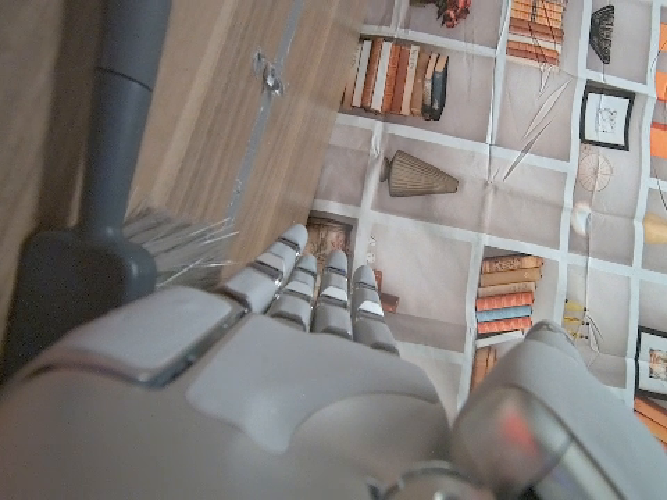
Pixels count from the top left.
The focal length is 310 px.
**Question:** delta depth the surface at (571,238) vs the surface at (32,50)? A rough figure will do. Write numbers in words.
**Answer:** thirty-nine centimetres

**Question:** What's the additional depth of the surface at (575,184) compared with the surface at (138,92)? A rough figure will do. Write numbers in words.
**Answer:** thirty-nine centimetres

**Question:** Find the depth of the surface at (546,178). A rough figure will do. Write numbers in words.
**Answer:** fifty-one centimetres

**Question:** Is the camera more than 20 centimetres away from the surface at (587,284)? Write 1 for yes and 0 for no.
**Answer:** 1

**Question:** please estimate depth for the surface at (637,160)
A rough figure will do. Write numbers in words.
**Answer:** fifty centimetres

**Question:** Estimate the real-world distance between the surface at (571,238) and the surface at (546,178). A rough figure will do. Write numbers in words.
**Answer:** eleven centimetres

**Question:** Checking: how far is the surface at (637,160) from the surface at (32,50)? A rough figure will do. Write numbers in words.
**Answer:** seventy-six centimetres

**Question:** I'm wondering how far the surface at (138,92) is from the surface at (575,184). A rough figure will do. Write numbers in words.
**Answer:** sixty-four centimetres

